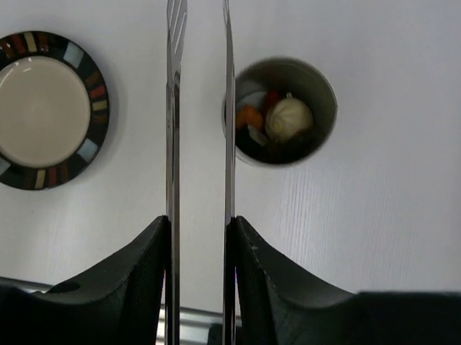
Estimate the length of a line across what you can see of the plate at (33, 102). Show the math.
True size ~ 21.9 cm
Edges: (32, 31), (32, 189)
Size in pixels = 189 - 31 = 158 px
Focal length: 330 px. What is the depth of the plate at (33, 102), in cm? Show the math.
Distance from the camera = focal length * true size / size in pixels = 330 * 21.9 / 158 = 45.7 cm
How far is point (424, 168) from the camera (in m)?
0.45
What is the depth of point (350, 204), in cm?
45.6
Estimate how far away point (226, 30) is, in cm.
45.8
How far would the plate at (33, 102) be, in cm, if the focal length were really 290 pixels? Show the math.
Distance from the camera = focal length * true size / size in pixels = 290 * 21.9 / 158 = 40.2 cm
